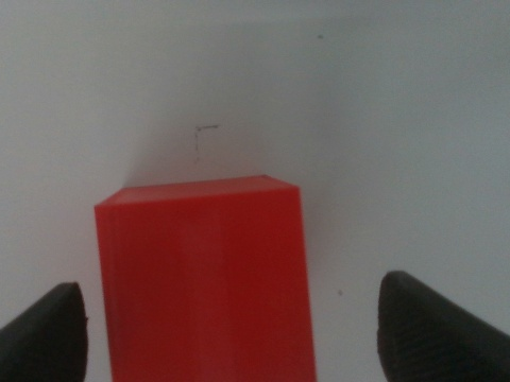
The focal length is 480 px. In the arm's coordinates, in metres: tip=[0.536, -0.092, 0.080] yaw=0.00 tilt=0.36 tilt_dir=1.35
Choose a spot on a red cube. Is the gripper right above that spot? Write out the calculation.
Red cube: pixel (202, 278)
Going straight down, the gripper lands at: (241, 308)
Error right in the image ≈ -0.009 m
Error up in the image ≈ 0.009 m
Image right, in the arm's axes = (cos(yaw), sin(yaw)) = (cos(0.00), sin(0.00)) = (1.000, 0.000)
Image up, in the arm's axes = (-sin(yaw), cos(yaw)) = (0.000, 1.000)
Move = error right · image right + error up · image up = -0.009 · (1.000, 0.000) + 0.009 · (0.000, 1.000) = (-0.009, 0.009) m
Target = tip + move = (0.536, -0.092) + (-0.009, 0.009) = (0.527, -0.083) m
Distance to move = √((-0.009)² + 0.009²) = 0.013 m
Lined up (within 0.02 m)? 0.013 < 0.02, so yes
